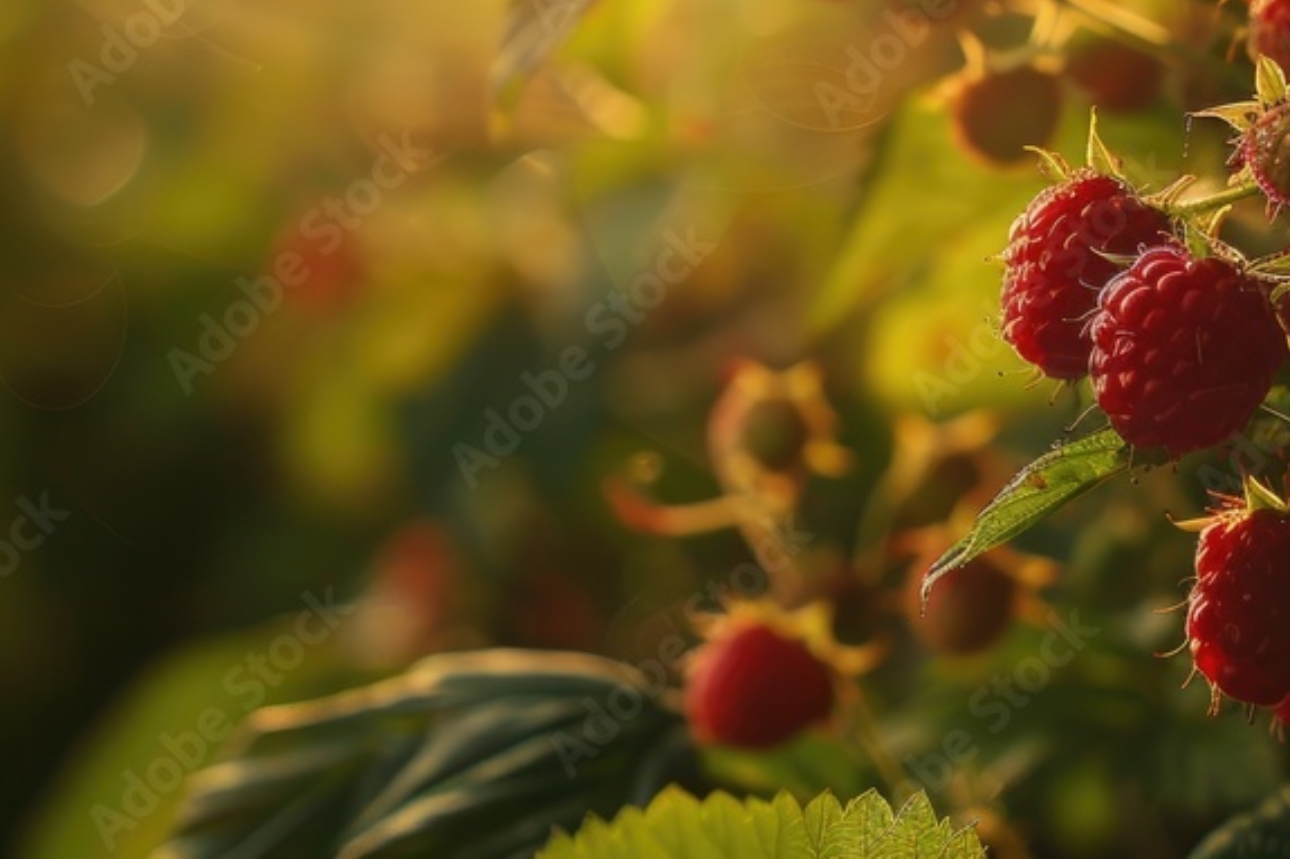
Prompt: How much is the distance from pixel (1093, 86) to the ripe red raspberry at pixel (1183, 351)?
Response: 3.8in

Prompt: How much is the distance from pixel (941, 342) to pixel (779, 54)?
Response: 3.7in

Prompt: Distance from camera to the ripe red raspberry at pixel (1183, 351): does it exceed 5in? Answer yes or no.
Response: yes

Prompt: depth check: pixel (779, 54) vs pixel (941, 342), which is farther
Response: pixel (779, 54)

